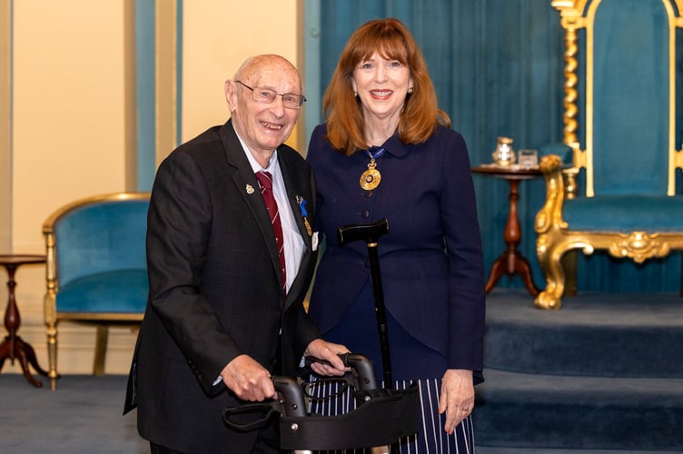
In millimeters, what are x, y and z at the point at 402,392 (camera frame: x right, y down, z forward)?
(117, 317, 2115)

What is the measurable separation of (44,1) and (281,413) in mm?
4964

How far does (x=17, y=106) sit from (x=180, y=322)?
461cm

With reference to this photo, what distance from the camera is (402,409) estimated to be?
2.10 m

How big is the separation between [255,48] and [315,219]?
13.0 feet

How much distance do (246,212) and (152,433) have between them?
1.66ft

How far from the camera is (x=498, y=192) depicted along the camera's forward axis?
700 cm

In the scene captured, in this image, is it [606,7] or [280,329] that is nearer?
[280,329]

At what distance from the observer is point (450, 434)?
256 cm

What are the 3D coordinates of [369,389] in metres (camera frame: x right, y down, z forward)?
(0.06, 0.33, 2.25)

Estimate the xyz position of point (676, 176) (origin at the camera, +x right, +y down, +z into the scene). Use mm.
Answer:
(1998, -301, 6605)

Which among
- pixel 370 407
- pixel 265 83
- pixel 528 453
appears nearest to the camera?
pixel 370 407

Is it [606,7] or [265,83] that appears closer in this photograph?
[265,83]

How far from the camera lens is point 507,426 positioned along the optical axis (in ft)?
16.2

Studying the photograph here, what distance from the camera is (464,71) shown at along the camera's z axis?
694 cm

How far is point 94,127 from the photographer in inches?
254

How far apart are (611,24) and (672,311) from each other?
1.76 metres

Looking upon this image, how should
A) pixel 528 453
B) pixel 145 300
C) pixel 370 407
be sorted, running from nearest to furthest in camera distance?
pixel 370 407, pixel 528 453, pixel 145 300

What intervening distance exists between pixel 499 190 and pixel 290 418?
17.0 feet

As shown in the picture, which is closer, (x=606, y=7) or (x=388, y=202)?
(x=388, y=202)

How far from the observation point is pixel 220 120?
657 centimetres

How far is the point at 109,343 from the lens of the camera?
6.46 meters

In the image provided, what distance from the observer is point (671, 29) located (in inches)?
253
